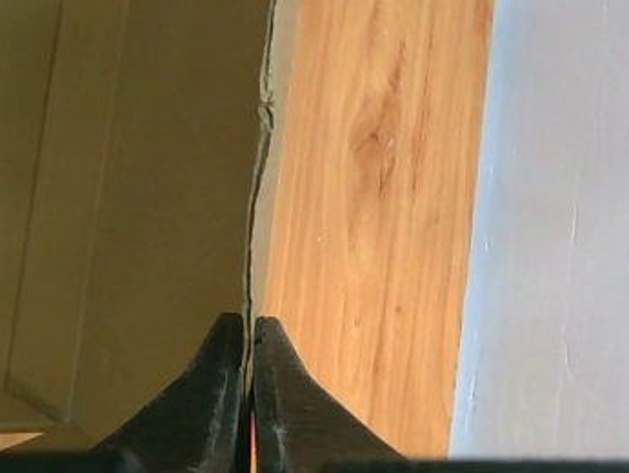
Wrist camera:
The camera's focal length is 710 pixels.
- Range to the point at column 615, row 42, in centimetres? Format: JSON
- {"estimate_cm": 62.9}
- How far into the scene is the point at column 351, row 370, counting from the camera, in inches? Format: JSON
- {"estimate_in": 21.9}
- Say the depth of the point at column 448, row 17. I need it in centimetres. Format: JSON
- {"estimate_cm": 63.9}
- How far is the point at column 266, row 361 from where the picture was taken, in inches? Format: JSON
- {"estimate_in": 4.5}
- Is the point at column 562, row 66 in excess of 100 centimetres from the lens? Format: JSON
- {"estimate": false}
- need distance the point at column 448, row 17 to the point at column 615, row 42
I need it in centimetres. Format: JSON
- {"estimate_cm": 14.3}
